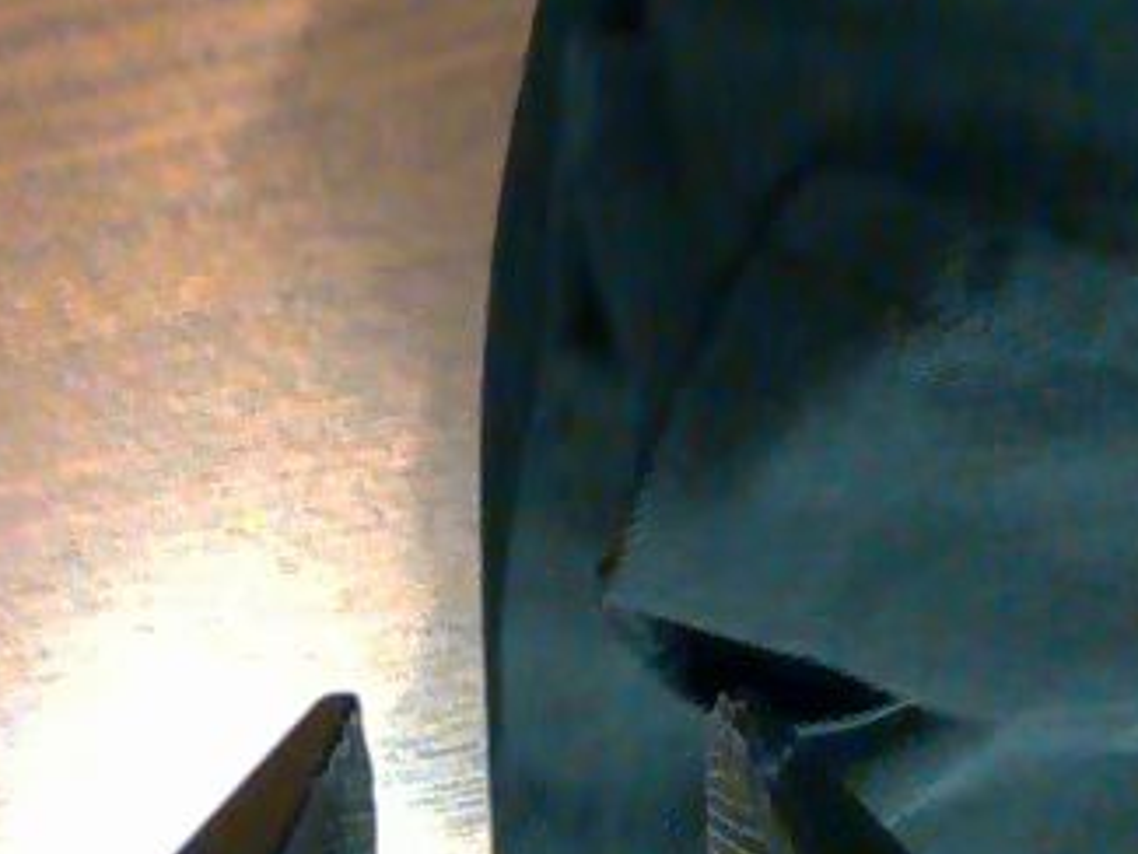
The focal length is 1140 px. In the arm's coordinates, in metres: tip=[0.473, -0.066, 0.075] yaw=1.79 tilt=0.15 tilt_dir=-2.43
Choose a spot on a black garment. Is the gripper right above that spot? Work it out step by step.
Black garment: pixel (1080, 351)
Where the gripper would land: (578, 429)
Gap right in the picture ~ 0.063 m
Gap up in the picture ~ 0.018 m
Picture right, in the arm's axes = (cos(yaw), sin(yaw)) = (cos(1.79), sin(1.79)) = (-0.217, 0.976)
Picture up, in the arm's axes = (-sin(yaw), cos(yaw)) = (-0.976, -0.217)
Move = gap right * picture right + gap up * picture up = 0.063 * (-0.217, 0.976) + 0.018 * (-0.976, -0.217) = (-0.031, 0.058) m
New position = tip + move = (0.473, -0.066) + (-0.031, 0.058) = (0.442, -0.008) m
Distance to move = sqrt((-0.031)**2 + 0.058**2) = 0.066 m
Lined up (within 0.02 m)? 0.066 >= 0.02, so no
